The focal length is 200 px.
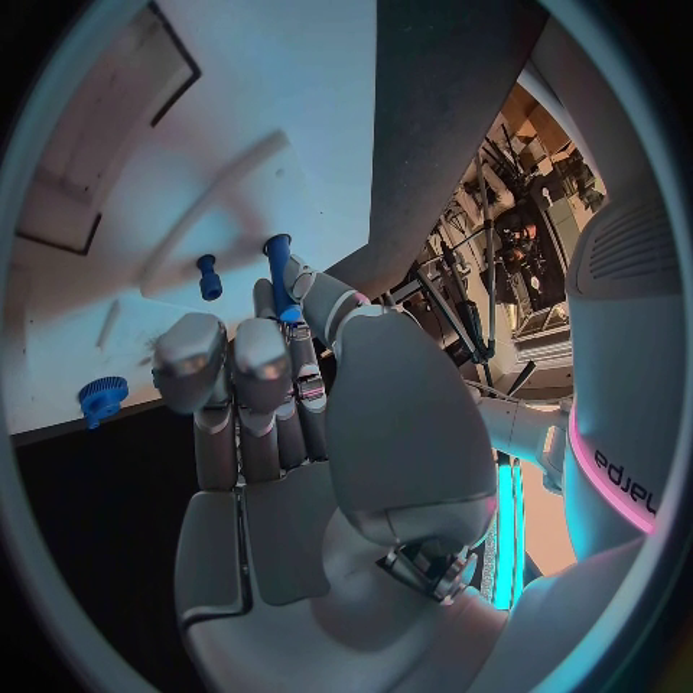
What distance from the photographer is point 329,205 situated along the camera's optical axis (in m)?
0.130

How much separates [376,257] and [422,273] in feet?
1.085

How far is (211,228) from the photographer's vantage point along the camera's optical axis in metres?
0.082

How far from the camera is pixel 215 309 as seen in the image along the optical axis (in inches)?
6.04

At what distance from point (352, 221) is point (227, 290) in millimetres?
122

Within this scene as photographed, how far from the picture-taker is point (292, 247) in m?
0.145

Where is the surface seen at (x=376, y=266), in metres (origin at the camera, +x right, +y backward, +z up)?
(0.061, -0.329, 0.113)

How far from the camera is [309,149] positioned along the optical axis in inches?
3.18

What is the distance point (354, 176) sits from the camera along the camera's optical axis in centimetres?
11.6

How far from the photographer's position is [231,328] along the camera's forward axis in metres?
0.211

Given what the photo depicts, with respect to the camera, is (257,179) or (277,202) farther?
(277,202)

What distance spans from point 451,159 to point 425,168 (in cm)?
3.6

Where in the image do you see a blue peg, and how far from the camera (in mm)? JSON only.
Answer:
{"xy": [277, 276], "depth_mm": 112}

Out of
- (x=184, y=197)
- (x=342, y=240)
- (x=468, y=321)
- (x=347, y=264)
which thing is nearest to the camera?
(x=184, y=197)

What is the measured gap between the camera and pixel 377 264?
32.5 cm

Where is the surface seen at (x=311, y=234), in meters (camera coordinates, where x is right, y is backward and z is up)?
(-0.025, -0.148, 0.073)

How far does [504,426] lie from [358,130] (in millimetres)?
477

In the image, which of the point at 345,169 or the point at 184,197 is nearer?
the point at 184,197
